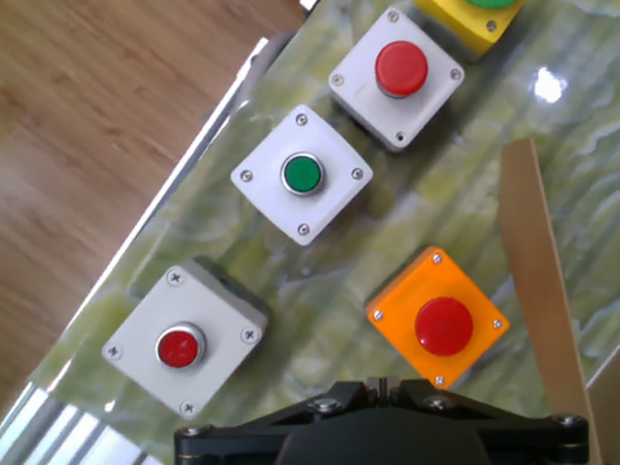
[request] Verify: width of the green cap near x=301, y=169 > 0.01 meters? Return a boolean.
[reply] True
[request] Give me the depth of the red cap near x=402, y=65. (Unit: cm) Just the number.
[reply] 40.6
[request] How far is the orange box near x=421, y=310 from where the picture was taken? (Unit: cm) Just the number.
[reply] 41.5
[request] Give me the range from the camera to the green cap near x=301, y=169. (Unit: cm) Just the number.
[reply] 40.2
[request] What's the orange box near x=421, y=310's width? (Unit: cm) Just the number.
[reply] 8.3
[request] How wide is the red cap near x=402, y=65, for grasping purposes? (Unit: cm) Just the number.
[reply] 3.7
